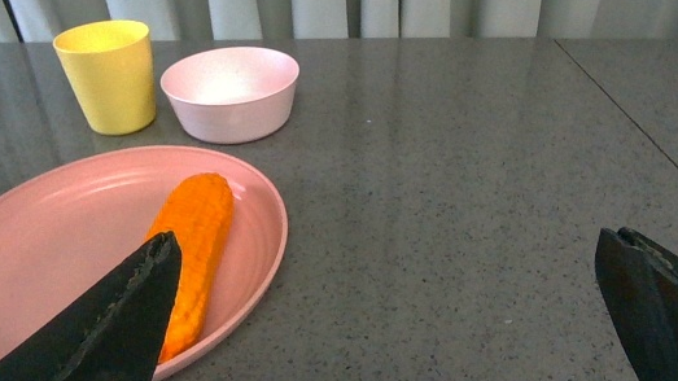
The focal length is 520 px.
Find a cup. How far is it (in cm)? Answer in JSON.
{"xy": [104, 56], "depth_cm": 40.4}
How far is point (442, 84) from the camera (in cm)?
53.9
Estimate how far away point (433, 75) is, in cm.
55.8
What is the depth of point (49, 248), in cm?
32.4
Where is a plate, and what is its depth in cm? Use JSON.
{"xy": [21, 259], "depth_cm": 31.5}
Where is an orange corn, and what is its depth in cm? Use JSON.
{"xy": [196, 211], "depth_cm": 30.4}
